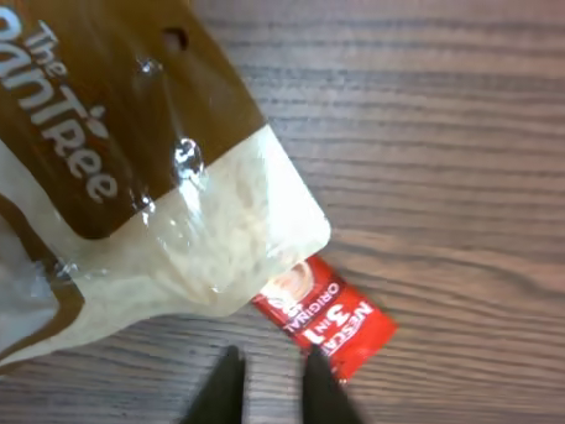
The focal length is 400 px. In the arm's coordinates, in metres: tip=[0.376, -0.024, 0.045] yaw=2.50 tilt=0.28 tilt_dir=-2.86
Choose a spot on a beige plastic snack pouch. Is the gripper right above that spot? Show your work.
Beige plastic snack pouch: pixel (90, 189)
Where the gripper would land: (246, 298)
Error right in the image: about -0.045 m
Error up in the image: about 0.037 m
Image right, in the arm's axes = (cos(yaw), sin(yaw)) = (cos(2.50), sin(2.50)) = (-0.801, 0.598)
Image up, in the arm's axes = (-sin(yaw), cos(yaw)) = (-0.598, -0.801)
Move = error right * image right + error up * image up = -0.045 * (-0.801, 0.598) + 0.037 * (-0.598, -0.801) = (0.014, -0.057) m
New position = tip + move = (0.376, -0.024) + (0.014, -0.057) = (0.390, -0.081) m
Length of the move = sqrt(0.014^2 + (-0.057)^2) = 0.059 m
Lined up (within 0.02 m)? 0.059 >= 0.02, so no
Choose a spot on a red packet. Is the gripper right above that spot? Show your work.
Red packet: pixel (313, 304)
Where the gripper would land: (246, 298)
Error right in the image: about 0.025 m
Error up in the image: about -0.006 m
Image right, in the arm's axes = (cos(yaw), sin(yaw)) = (cos(2.50), sin(2.50)) = (-0.801, 0.598)
Image up, in the arm's axes = (-sin(yaw), cos(yaw)) = (-0.598, -0.801)
Move = error right * image right + error up * image up = 0.025 * (-0.801, 0.598) + (-0.006) * (-0.598, -0.801) = (-0.016, 0.020) m
New position = tip + move = (0.376, -0.024) + (-0.016, 0.020) = (0.360, -0.004) m
Length of the move = sqrt((-0.016)^2 + 0.020^2) = 0.026 m
Lined up (within 0.02 m)? 0.026 >= 0.02, so no
